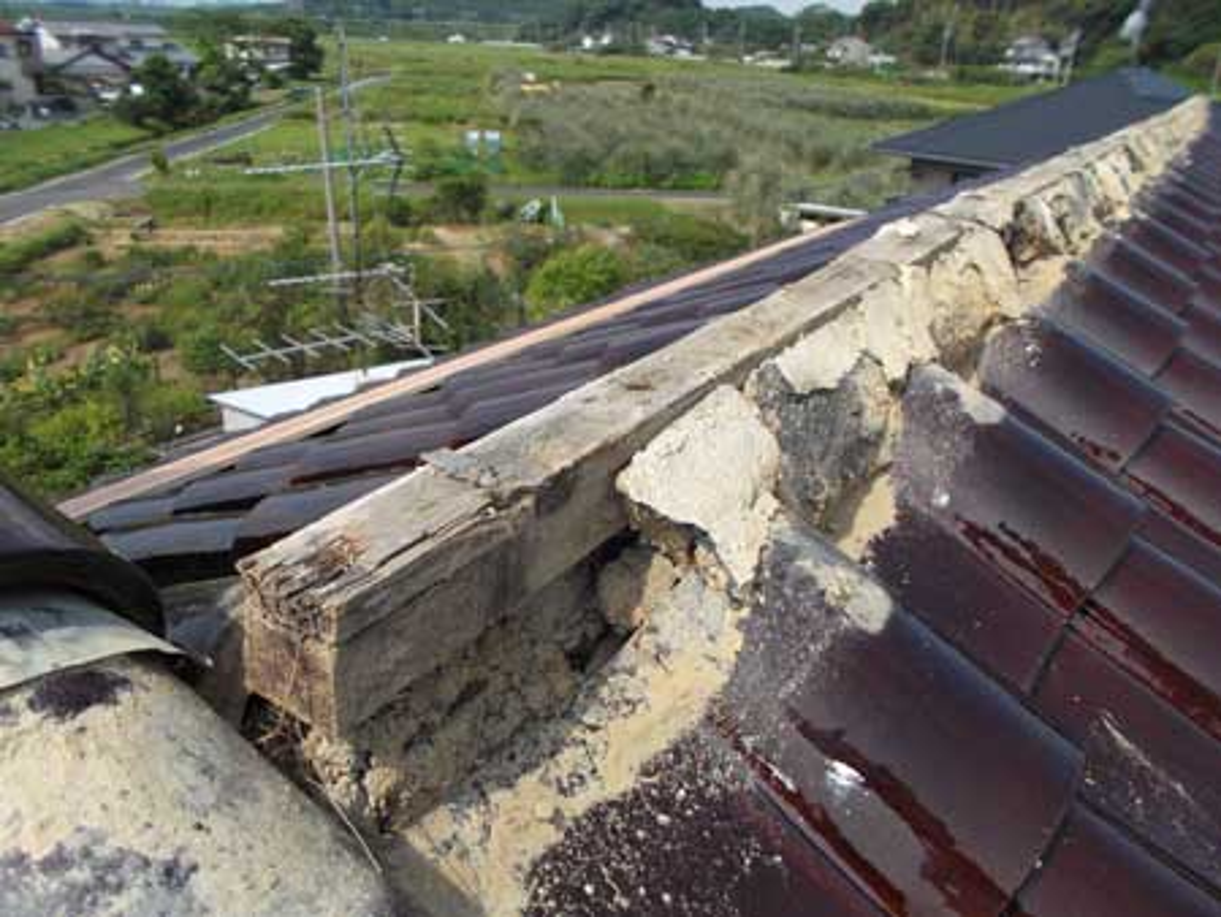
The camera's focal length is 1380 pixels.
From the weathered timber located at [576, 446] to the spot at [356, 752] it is 1.01 m.
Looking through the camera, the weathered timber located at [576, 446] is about 3.80 m away.
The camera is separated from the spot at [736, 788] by 3.71 m.
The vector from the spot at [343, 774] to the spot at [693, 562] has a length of 1.09 m.
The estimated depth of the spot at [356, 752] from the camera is 3.66 m.
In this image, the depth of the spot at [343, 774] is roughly 3.66 m.
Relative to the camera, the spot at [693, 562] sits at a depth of 3.81 m.
